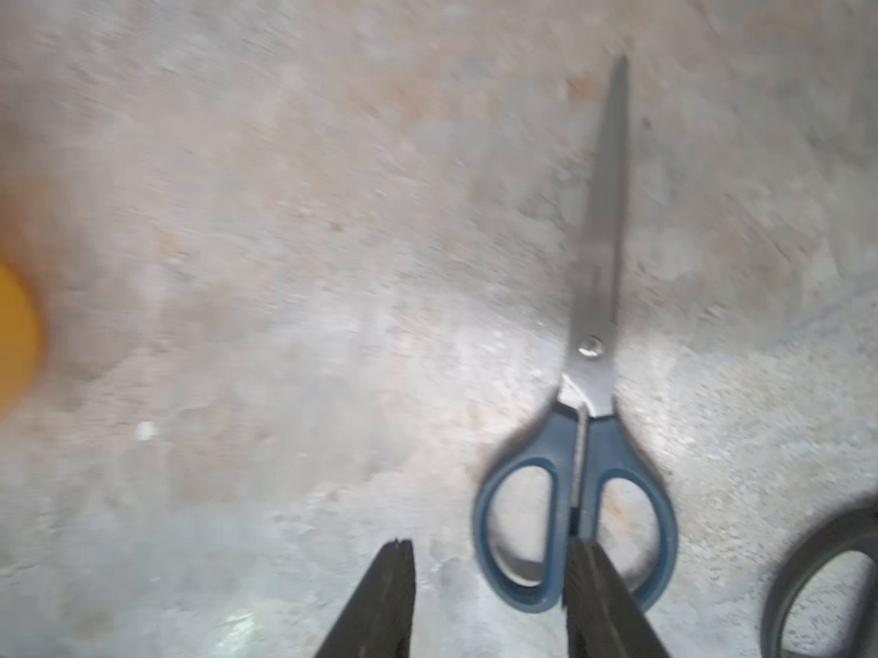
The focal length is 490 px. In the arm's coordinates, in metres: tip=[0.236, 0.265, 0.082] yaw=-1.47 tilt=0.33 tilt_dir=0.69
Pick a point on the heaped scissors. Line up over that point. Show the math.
Heaped scissors: at (580, 470)
Spot straight below the gripper: (536, 395)
Error right in the image ≈ 0.015 m
Error up in the image ≈ -0.021 m
Image right, in the arm's axes = (cos(yaw), sin(yaw)) = (cos(-1.47), sin(-1.47)) = (0.101, -0.995)
Image up, in the arm's axes = (-sin(yaw), cos(yaw)) = (0.995, 0.101)
Move = error right · image right + error up · image up = 0.015 · (0.101, -0.995) + (-0.021) · (0.995, 0.101) = (-0.019, -0.017) m
Goal = tip + move = (0.236, 0.265) + (-0.019, -0.017) = (0.217, 0.248) m
Length of the move = √((-0.019)² + (-0.017)²) = 0.025 m
Lined up to begin with (within 0.02 m)? 0.025 ≥ 0.02, so no
